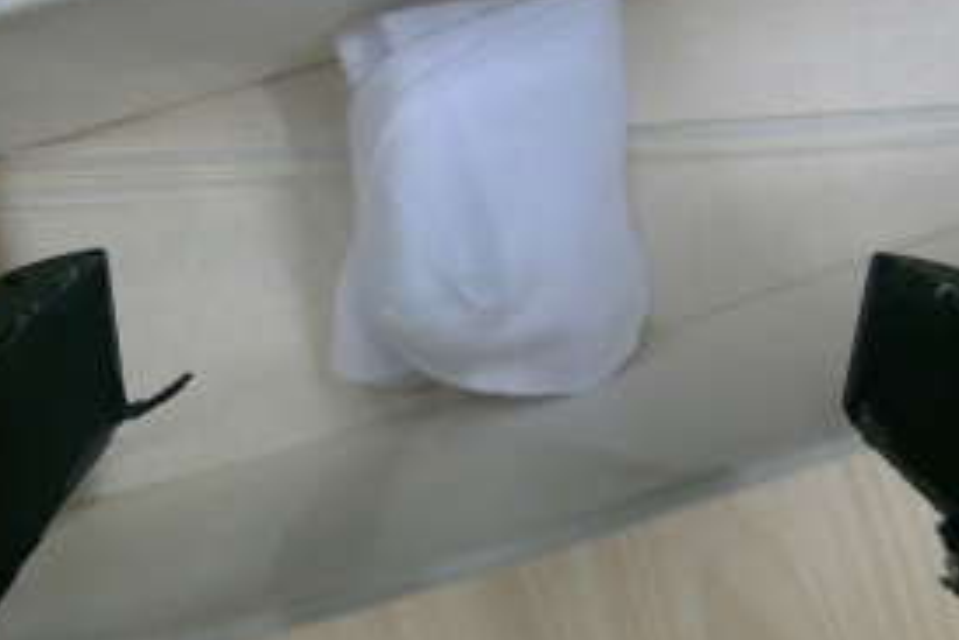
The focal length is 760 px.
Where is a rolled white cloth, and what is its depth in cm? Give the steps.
Pixel: (488, 194)
Endpoints: (355, 187), (628, 187)
Span in pixels = 628 - 355 = 273 px
Actual span ~ 6.3 cm
Distance = focal length * actual span / span in pixels = 760 * 6.3 / 273 = 17.5 cm
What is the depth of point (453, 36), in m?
0.16
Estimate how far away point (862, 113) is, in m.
0.22
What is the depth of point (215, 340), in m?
0.21
